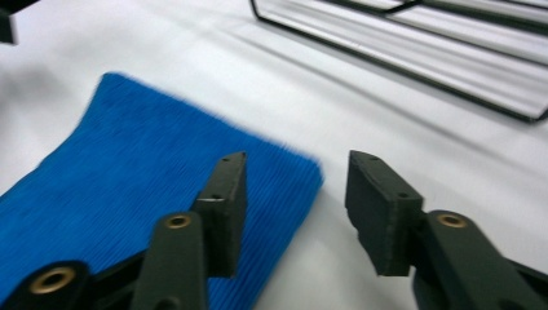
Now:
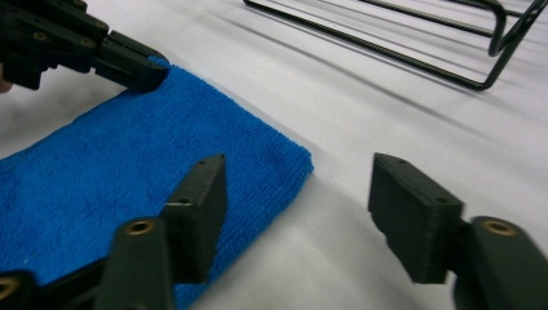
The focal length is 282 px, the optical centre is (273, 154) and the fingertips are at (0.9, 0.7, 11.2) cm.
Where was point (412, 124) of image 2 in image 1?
[457, 161]
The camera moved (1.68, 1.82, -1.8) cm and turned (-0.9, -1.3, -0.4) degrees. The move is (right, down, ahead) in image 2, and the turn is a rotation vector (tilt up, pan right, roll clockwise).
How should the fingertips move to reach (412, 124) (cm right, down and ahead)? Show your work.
Same point in image 1: (457, 161)
Lens distortion: small
With the camera's turn undone = (457, 161) rotated by (0.9, 1.3, 0.4) degrees = (466, 158)
Parallax in x = 466 - 412 = 54 px
Pixels from centre = 466 - 273 = 193 px
Depth = (focal length * move right - pixels from centre * move ahead) / parallax = (282 * 1.68 - 193 * (-1.8)) / 54 = (473.76 - (-347.4)) / 54 = 821.16 / 54 = 15.2 cm
Right of the camera = (x - centre x) * depth / focal length = (412 - 273) * 15.2 / 282 = 7.5 cm
Down from the camera = (y - centre y) * depth / focal length = (124 - 154) * 15.2 / 282 = -1.6 cm
Offset = (right, down, depth) - fingertips = (7.5, -1.6, 15.2) - (0.9, 0.7, 11.2) = (6.6, -2.3, 4.0) cm
Between the fingers? no
